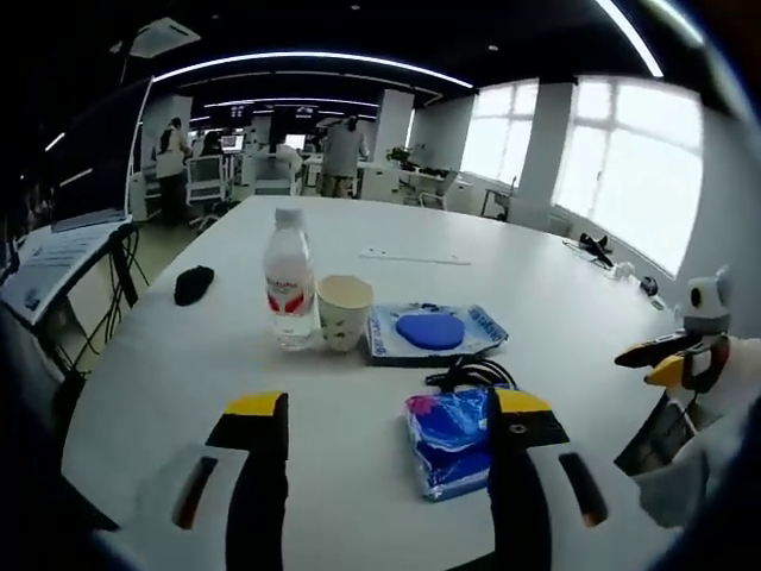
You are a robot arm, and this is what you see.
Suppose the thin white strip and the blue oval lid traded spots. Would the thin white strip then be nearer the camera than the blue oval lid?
yes
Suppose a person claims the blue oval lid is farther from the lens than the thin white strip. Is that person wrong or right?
wrong
